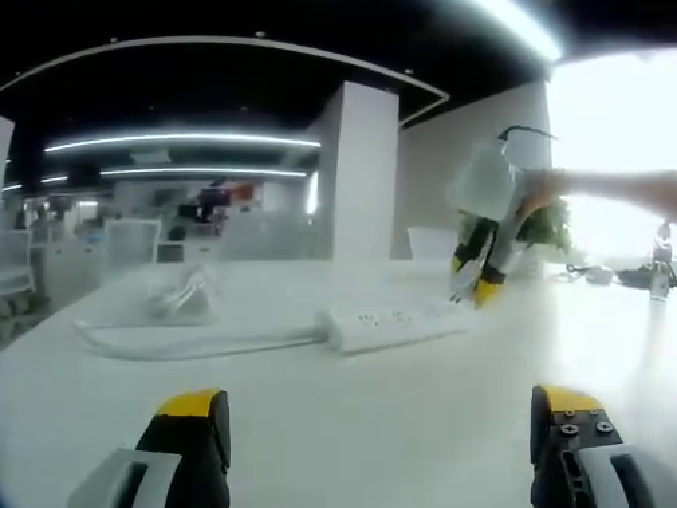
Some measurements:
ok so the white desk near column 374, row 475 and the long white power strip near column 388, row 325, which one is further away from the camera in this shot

The long white power strip.

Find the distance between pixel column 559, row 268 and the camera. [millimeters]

982mm.

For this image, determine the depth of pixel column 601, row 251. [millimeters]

1350mm.

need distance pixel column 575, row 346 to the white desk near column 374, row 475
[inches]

12.2in.

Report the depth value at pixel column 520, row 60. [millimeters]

1750mm.

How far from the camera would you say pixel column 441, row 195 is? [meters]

2.876m.

